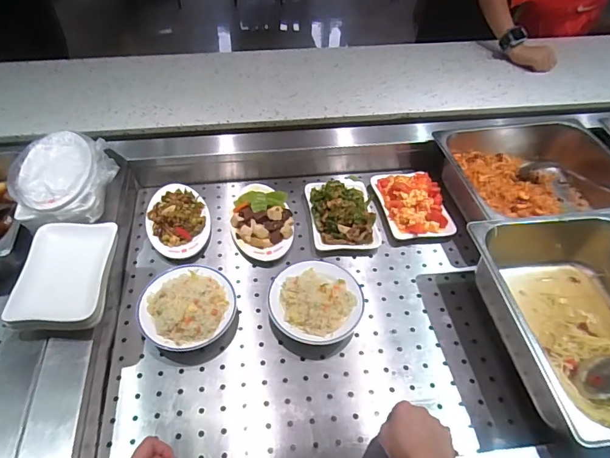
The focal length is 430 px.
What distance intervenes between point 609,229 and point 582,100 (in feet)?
1.302

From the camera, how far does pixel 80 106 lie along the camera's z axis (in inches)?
35.30

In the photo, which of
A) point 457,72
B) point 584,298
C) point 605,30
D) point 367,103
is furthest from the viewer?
point 605,30

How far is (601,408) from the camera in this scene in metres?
0.554

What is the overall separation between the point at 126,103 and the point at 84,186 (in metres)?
0.316

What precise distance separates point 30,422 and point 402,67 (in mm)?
980

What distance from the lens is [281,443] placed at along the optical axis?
57.3cm

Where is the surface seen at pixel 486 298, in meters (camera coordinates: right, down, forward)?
(0.283, 0.109, 0.696)

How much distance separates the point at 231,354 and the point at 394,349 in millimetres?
249

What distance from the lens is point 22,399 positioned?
52.0 cm

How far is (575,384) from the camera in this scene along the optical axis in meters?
0.606

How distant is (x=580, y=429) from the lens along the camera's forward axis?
0.490 metres

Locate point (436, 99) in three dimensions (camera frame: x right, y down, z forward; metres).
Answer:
(0.283, -0.279, 0.951)

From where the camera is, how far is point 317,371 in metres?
0.637

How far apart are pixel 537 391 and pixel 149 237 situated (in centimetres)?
65.5

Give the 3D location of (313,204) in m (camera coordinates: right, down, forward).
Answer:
(0.015, -0.047, 0.824)

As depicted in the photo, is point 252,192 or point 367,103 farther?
point 367,103

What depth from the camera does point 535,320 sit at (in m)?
0.693

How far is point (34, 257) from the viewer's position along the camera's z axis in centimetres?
60.5

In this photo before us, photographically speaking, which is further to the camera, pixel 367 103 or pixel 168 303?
pixel 367 103

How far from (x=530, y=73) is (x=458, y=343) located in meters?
0.714

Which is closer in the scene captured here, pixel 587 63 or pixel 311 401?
pixel 311 401

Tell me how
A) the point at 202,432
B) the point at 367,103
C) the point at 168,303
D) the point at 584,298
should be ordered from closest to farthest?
the point at 202,432 < the point at 168,303 < the point at 584,298 < the point at 367,103
